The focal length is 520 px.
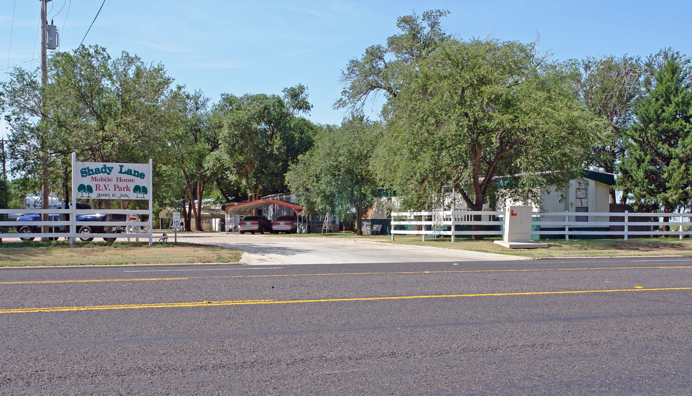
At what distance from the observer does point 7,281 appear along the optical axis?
9328 millimetres

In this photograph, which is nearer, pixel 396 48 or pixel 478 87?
pixel 478 87

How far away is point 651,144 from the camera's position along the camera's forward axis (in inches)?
1145

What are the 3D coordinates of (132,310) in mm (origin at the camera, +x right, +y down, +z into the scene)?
(-2769, 1458, 6738)

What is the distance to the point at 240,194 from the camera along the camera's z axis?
2184 inches

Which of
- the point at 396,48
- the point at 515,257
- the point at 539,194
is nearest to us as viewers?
the point at 515,257

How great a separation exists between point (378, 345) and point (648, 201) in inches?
1125

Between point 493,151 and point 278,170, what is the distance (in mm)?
26550

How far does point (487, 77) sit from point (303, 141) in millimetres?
28236

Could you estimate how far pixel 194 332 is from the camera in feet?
18.4

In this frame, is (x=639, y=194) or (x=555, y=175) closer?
(x=555, y=175)

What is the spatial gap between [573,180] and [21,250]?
23.9 m

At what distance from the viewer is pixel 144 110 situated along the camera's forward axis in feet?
68.7

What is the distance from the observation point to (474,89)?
20547mm

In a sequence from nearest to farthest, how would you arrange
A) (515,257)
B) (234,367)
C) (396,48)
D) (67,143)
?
(234,367) < (515,257) < (67,143) < (396,48)

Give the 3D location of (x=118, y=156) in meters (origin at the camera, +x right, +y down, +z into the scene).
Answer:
(-9.15, -1.67, 20.92)

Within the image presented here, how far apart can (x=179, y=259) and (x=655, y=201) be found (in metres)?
25.7

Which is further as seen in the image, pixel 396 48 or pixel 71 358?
pixel 396 48

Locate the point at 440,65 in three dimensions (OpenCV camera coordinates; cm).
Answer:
(385, -542, 2123)

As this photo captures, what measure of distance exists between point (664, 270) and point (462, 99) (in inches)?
424

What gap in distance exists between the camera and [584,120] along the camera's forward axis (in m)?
20.5

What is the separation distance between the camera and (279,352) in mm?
4914

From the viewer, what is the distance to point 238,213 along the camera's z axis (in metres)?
47.2
